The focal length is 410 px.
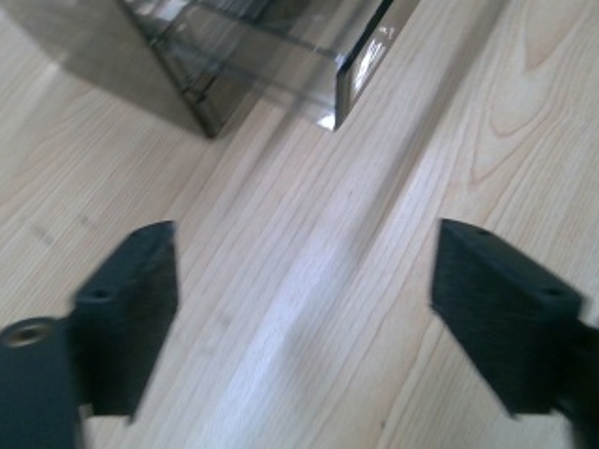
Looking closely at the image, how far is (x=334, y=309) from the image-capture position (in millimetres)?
186

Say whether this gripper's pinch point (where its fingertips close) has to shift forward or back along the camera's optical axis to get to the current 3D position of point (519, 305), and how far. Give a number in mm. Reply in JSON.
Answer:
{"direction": "back", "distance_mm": 38}

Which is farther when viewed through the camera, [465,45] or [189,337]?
[465,45]

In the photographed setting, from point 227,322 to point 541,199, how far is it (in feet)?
0.504

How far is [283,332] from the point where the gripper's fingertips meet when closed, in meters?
0.082

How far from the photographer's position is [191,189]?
0.703 feet

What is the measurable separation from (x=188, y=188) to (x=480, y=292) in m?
0.164

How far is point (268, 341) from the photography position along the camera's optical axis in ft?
0.604

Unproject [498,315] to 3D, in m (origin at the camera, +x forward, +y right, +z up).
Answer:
(0.082, 0.038, -0.018)

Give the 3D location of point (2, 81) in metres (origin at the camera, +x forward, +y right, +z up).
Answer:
(0.259, -0.203, 0.098)

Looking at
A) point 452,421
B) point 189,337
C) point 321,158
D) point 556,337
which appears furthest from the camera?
point 321,158

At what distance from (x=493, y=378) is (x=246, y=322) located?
0.401 feet

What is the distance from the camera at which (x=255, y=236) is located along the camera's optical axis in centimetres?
20.2

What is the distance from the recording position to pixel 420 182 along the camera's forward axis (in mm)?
201

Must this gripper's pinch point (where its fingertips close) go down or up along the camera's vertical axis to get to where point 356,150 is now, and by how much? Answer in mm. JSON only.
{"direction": "up", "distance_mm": 45}

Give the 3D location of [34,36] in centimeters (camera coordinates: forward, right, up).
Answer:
(22.3, -15.5, 11.0)

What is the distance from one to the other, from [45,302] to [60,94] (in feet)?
0.442

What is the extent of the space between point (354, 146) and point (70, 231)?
0.529ft

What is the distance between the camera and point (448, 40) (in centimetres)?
22.6

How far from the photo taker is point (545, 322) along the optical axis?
0.071m

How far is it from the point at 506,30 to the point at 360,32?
7.6 centimetres

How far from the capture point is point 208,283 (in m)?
0.196

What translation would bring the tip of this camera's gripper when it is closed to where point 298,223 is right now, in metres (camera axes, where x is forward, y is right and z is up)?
(0.087, 0.000, 0.008)

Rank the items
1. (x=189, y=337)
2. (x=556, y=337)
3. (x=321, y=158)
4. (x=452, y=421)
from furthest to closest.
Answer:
1. (x=321, y=158)
2. (x=189, y=337)
3. (x=452, y=421)
4. (x=556, y=337)

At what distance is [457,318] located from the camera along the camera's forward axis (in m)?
0.097

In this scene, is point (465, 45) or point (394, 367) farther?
point (465, 45)

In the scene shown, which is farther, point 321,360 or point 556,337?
point 321,360
